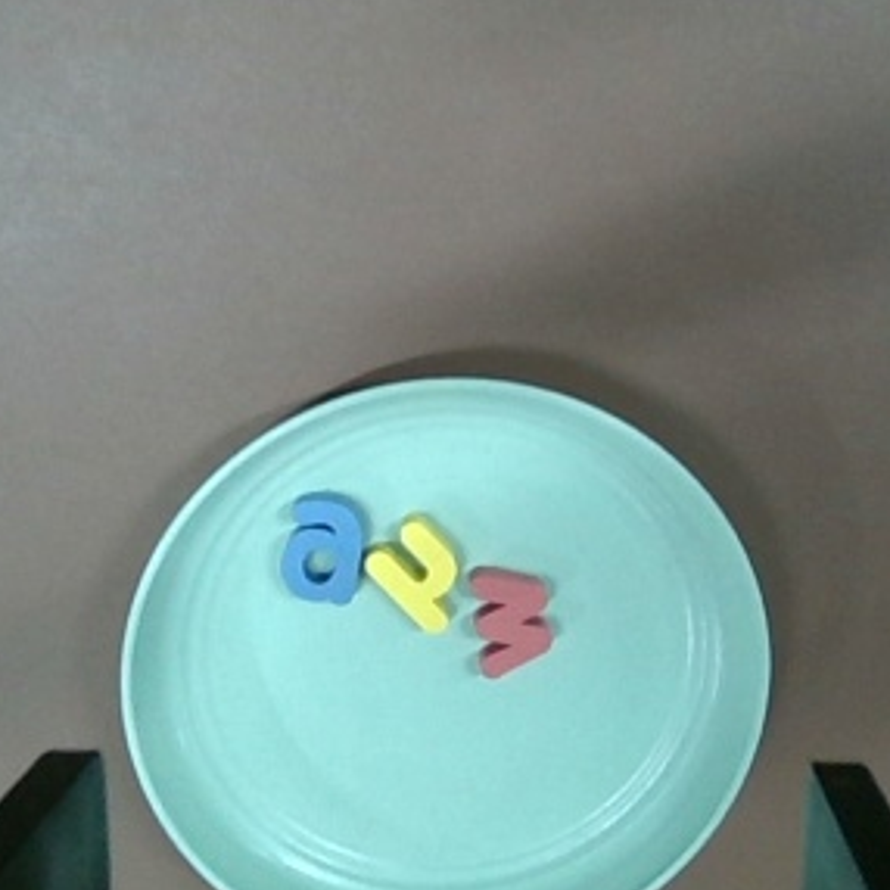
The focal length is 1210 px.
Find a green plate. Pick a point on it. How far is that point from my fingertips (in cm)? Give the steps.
Where the fingertips would meet: at (460, 824), depth ≈ 16.4 cm
Green plate: at (406, 807), depth ≈ 40.2 cm
Ahead = object depth - fingertip depth = 40.2 - 16.4 = 23.8 cm
Right of the fingertips ≈ -3.3 cm
Down from the fingertips ≈ 8.4 cm
Distance = sqrt(ahead^2 + right^2 + down^2) = sqrt(23.8^2 + (-3.3)^2 + 8.4^2) = 25.5 cm
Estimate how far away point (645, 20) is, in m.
0.356
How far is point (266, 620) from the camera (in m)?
0.383
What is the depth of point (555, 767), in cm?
40.0
